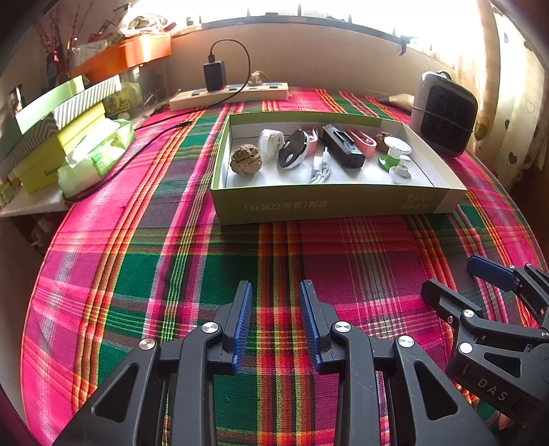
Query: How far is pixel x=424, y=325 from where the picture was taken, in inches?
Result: 4 in
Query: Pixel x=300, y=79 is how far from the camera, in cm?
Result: 48 cm
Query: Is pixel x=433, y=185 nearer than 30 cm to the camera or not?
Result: Yes
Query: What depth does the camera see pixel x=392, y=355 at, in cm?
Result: 6 cm
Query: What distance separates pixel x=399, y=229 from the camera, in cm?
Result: 16 cm
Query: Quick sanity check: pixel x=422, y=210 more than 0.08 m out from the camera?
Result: Yes
